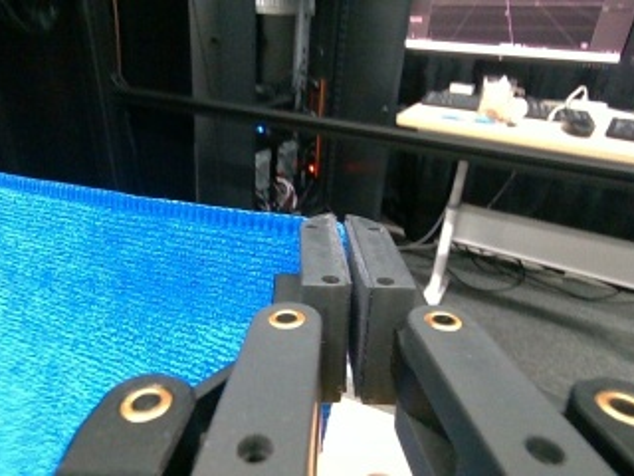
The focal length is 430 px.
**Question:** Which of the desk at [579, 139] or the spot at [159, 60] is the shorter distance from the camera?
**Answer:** The desk at [579, 139]

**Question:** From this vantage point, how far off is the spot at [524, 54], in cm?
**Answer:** 125.3cm

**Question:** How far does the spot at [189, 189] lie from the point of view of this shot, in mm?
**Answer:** 1516mm

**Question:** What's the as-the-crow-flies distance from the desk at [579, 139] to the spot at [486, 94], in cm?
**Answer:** 23.5cm

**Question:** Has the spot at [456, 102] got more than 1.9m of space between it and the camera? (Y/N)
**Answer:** N

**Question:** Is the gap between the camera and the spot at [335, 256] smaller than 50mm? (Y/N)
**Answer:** N

